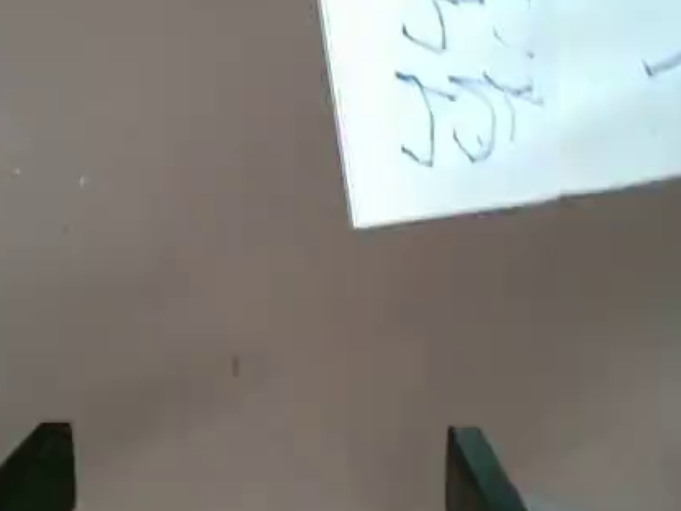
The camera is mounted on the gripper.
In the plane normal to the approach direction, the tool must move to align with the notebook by 16.2 cm to the right and 14.6 cm up.
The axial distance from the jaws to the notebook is 27.9 cm.
